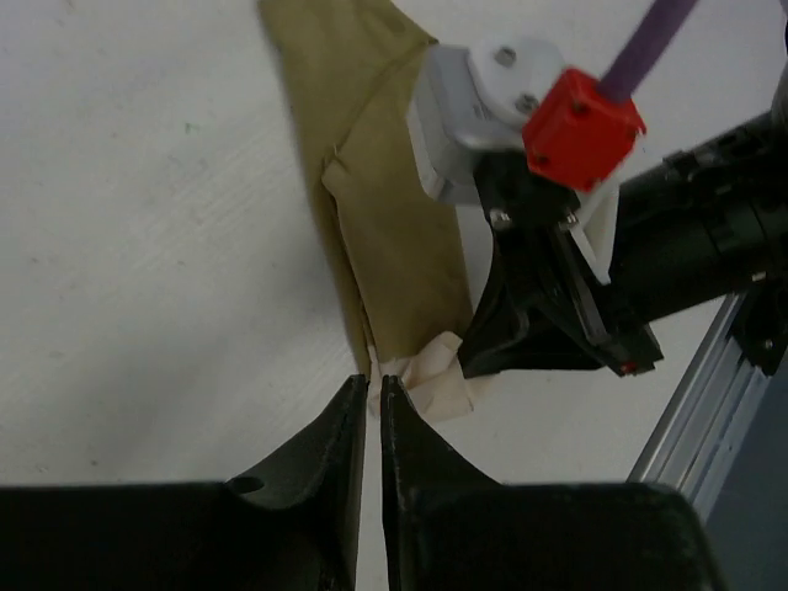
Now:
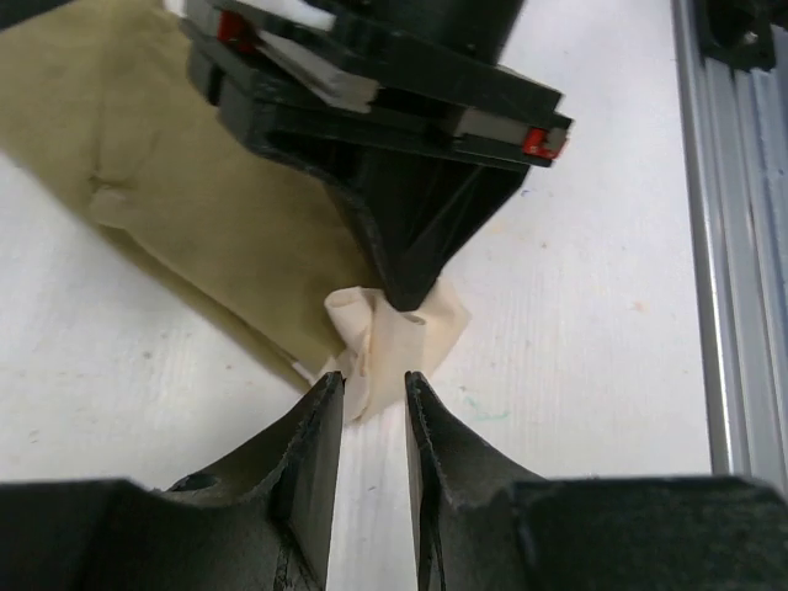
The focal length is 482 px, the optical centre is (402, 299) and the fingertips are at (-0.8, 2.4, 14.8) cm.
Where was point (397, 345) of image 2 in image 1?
[442, 387]
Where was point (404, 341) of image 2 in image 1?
[446, 388]
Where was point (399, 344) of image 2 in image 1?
[443, 387]
